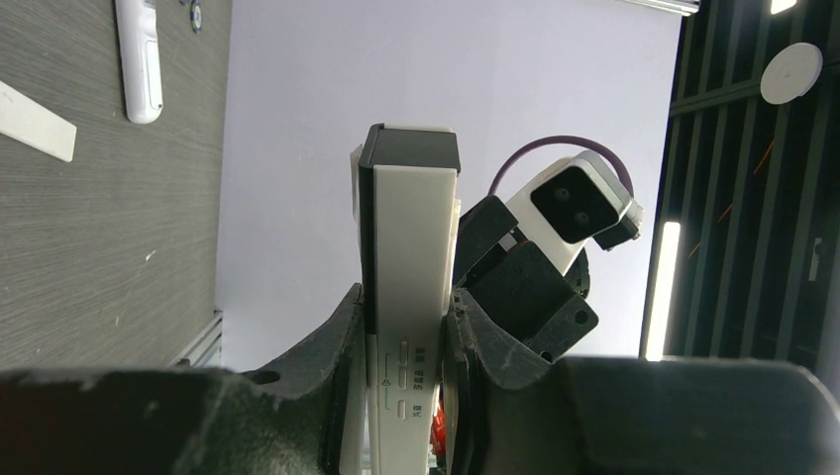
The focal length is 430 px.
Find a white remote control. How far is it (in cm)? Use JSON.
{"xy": [141, 42], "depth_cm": 38.0}
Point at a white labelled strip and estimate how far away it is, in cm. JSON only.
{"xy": [33, 126], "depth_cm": 27.5}
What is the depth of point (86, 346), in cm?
36.2
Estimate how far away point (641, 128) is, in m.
0.95
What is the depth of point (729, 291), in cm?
204.8
